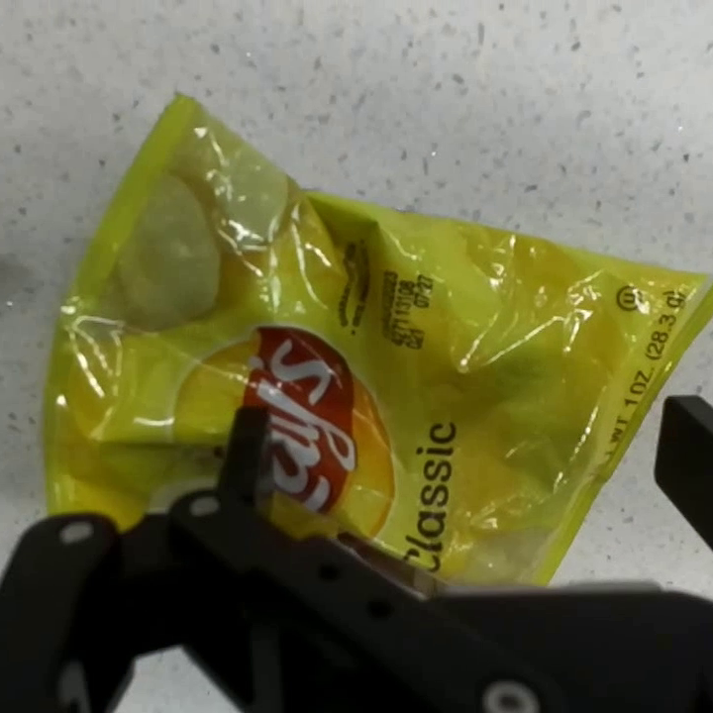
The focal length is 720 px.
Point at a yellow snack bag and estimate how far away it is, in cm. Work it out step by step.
Location: (454, 350)
Edge pixels: (72, 288), (611, 472)
Size in the image = √((611 − 72)² + (472 − 288)²) = 570 px
Real size ≈ 14.7 cm
Depth = focal length × real size ÷ size in the image = 720 × 14.7 ÷ 570 = 18.6 cm
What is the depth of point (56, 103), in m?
0.184
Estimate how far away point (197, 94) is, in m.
0.183
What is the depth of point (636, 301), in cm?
18.2
